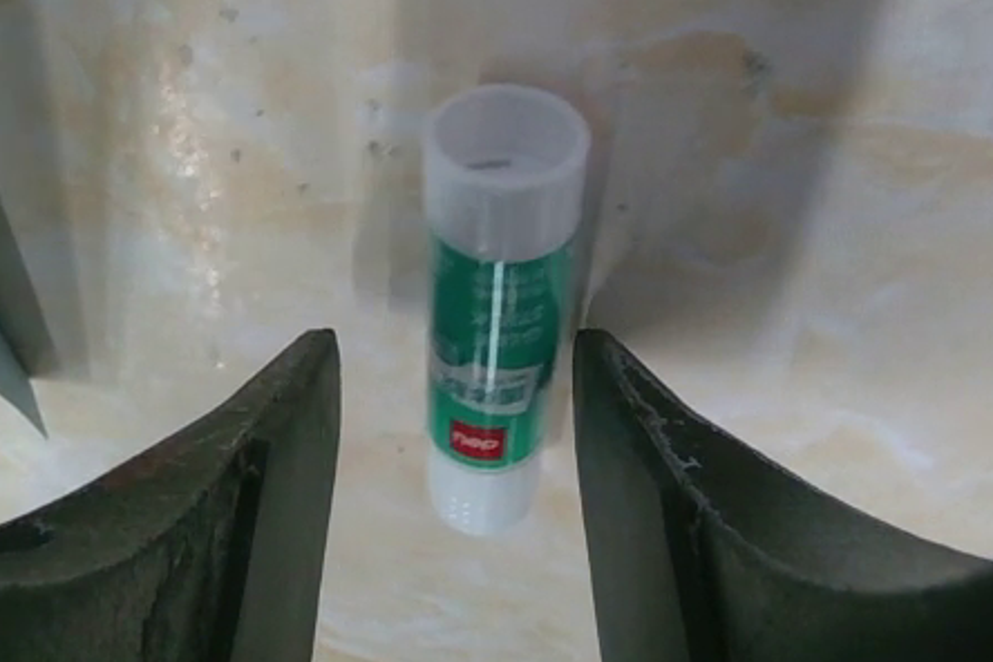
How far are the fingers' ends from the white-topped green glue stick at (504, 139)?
0.04 meters.
